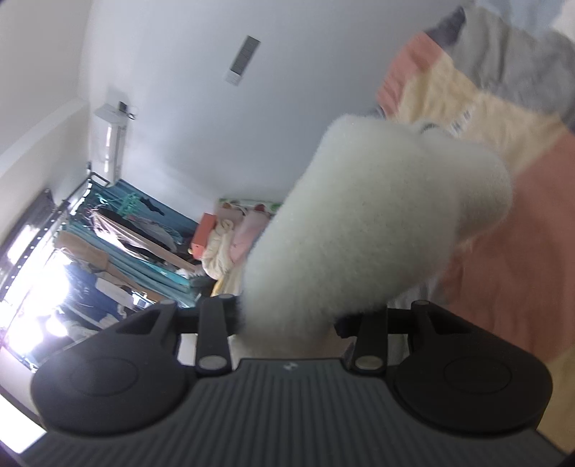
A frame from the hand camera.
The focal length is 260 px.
- Camera distance of pixel (x=150, y=188)?
Options: 125 cm | 234 cm | 439 cm | 823 cm
- 234 cm
- In this image, which is closer: pixel (x=159, y=73) or pixel (x=345, y=397)?
Options: pixel (x=159, y=73) | pixel (x=345, y=397)
- pixel (x=345, y=397)
- how far is pixel (x=150, y=188) from pixel (x=436, y=86) in real life
Options: 255 cm | 151 cm | 428 cm
- 255 cm
- Compute the depth of pixel (x=320, y=82) in camera coordinates.
Options: 143 cm | 69 cm
- 143 cm
- distance camera pixel (x=277, y=257)
Options: 9 cm | 4 cm | 3 cm | 6 cm
- 9 cm
- Depth difference? pixel (x=436, y=86) vs. pixel (x=440, y=199).
Options: 71 cm | 33 cm
- 33 cm
- Distance between pixel (x=345, y=397) and pixel (x=320, y=82) please
Options: 301 cm | 164 cm
- 164 cm
- how far is it pixel (x=277, y=257) to pixel (x=159, y=73)
Options: 1568 cm | 395 cm | 787 cm | 198 cm
- 198 cm
